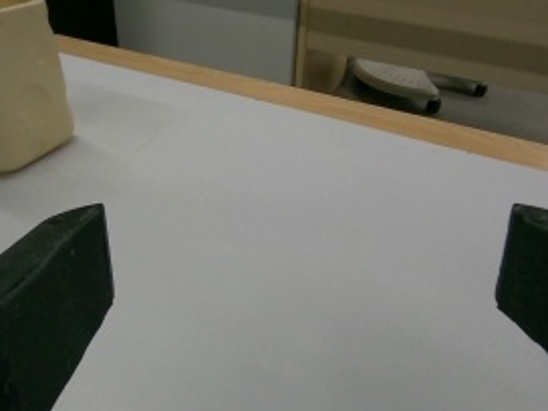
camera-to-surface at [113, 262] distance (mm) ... 249
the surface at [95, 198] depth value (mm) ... 295
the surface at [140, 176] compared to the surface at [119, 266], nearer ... surface at [119, 266]
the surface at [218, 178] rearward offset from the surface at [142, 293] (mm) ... 88
